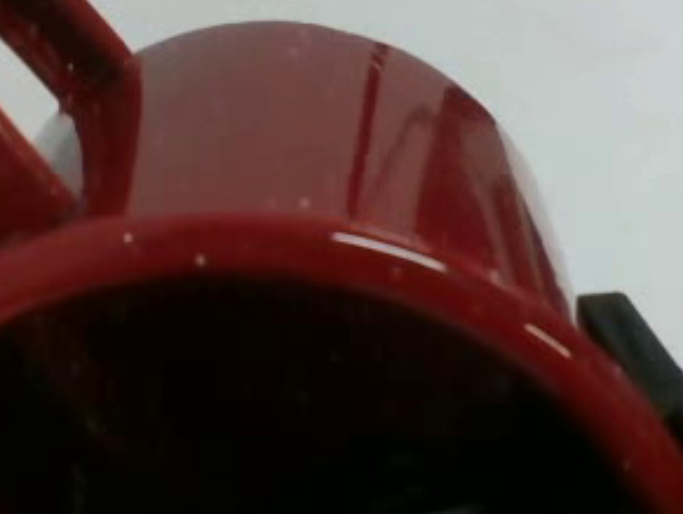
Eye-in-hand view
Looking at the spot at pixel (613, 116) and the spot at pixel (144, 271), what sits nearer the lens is the spot at pixel (144, 271).
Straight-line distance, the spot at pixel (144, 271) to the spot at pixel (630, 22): 52.1 cm.
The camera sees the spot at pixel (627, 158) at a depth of 56.9 cm.
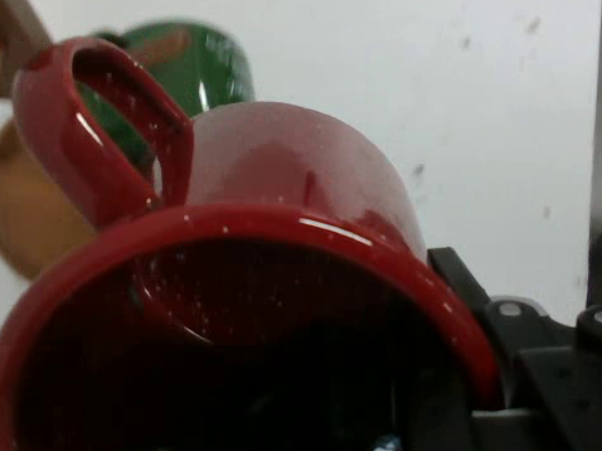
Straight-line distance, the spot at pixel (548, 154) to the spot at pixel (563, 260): 6.7 cm.
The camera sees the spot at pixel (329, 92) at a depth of 48.2 cm.
